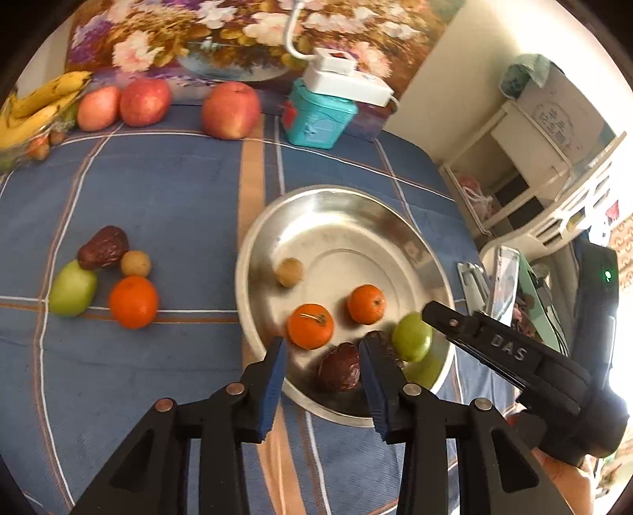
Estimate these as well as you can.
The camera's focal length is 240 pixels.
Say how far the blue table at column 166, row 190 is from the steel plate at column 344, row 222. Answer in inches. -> 7.6 inches.
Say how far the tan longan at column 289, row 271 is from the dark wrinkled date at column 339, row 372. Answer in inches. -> 3.5 inches.
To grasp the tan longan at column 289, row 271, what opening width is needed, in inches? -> 1.0 inches.
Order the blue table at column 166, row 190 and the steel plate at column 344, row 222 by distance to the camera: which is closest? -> The blue table.
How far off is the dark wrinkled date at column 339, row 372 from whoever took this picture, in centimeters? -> 17.0 centimeters.
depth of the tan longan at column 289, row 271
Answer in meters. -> 0.200 meters.
